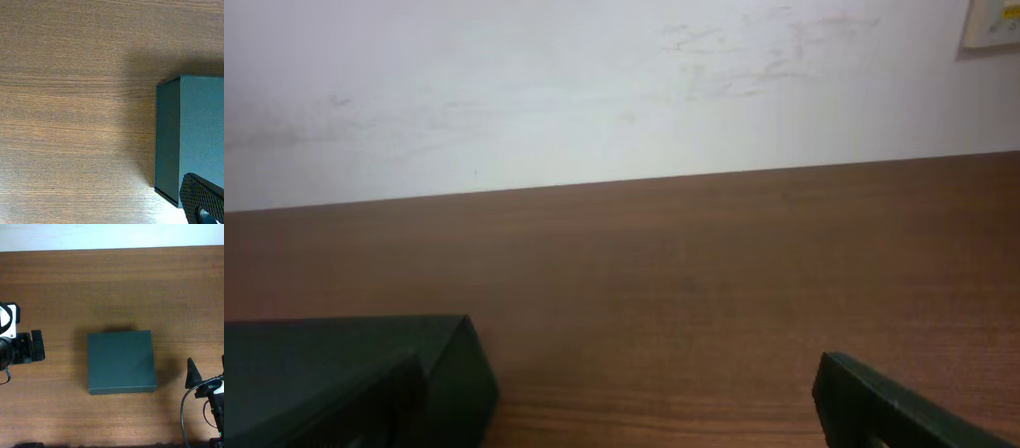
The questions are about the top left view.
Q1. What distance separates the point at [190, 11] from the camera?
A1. 16.2 inches

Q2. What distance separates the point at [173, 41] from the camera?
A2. 15.7 inches

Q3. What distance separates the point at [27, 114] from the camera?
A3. 13.3 inches

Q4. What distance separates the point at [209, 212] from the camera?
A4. 3.2 inches

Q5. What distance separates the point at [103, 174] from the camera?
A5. 14.2 inches

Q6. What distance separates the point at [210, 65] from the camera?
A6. 16.1 inches

